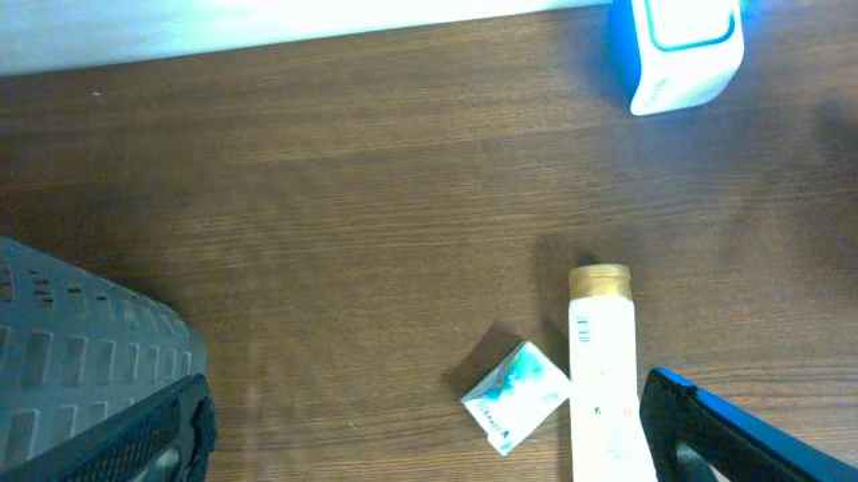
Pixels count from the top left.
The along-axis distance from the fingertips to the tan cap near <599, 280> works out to 23.2 cm.
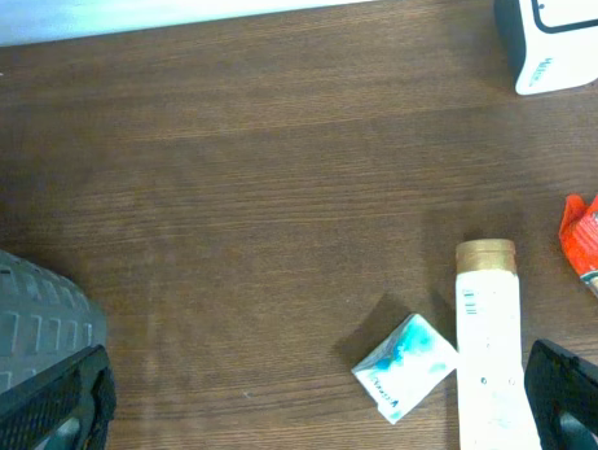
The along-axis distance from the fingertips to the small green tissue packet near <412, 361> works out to 17.9 cm.
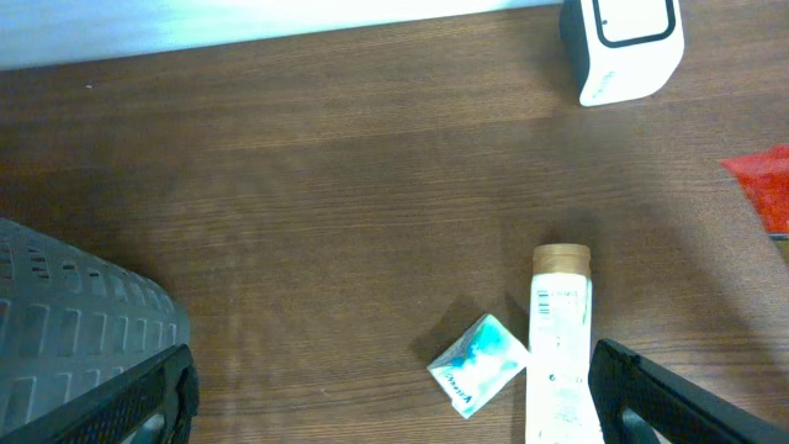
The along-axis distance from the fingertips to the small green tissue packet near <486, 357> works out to 18.1 cm.
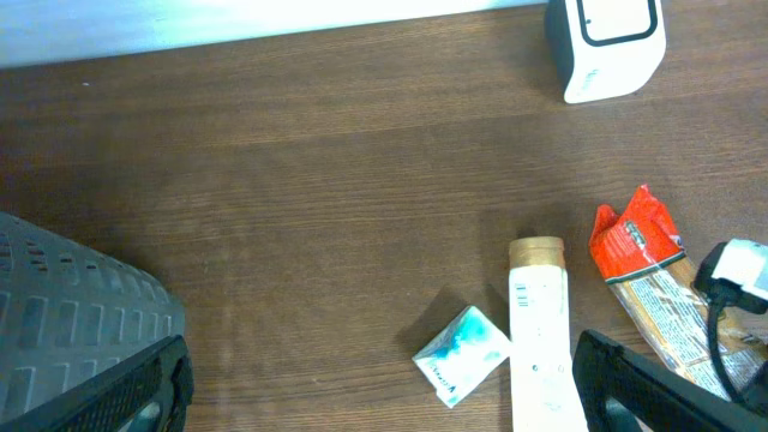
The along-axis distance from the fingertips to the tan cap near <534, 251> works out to 23.3 cm.
